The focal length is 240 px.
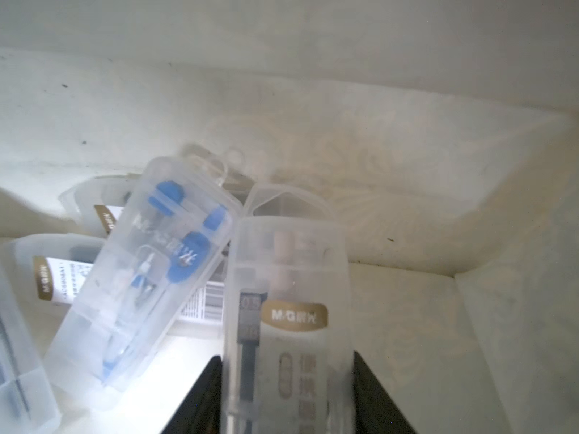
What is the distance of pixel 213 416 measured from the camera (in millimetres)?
62

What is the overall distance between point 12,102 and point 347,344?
0.161m

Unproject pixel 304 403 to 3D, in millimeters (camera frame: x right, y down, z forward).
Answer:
(4, 48, 66)

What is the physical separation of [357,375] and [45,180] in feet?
0.556

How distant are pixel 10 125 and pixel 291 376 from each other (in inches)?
6.15

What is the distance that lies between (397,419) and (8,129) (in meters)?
0.183

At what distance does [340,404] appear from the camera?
2.68 inches

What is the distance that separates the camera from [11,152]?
0.374ft

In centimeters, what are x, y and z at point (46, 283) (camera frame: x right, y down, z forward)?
(-14.3, 3.7, 13.5)

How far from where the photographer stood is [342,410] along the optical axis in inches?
2.58

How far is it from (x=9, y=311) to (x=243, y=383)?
0.153 m

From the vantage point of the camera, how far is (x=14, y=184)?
0.395 feet

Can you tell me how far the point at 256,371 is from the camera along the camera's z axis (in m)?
0.069

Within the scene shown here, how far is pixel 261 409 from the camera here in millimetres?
66

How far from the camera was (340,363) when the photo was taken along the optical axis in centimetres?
7.4

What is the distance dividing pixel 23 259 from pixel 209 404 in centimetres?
14.7

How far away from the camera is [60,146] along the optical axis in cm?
11.6

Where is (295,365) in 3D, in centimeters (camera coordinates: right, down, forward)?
(0.1, 4.0, 6.9)
